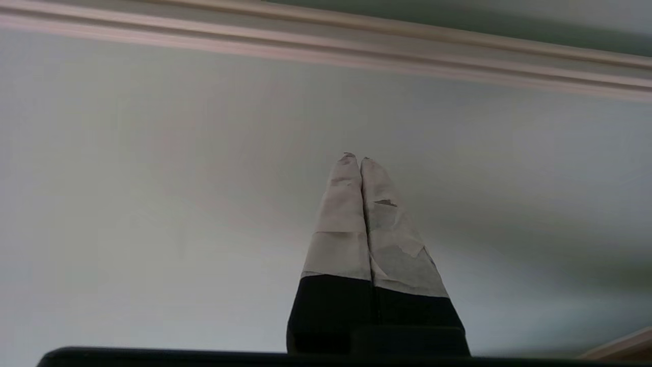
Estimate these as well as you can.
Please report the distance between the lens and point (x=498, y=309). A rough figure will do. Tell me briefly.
Roughly 0.47 m.
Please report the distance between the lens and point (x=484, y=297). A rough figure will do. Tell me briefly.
Roughly 0.44 m.
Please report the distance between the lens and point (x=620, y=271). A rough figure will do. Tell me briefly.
Roughly 0.40 m.
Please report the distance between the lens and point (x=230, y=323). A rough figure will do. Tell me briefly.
Roughly 0.43 m.
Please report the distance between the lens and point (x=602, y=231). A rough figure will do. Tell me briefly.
Roughly 0.33 m.
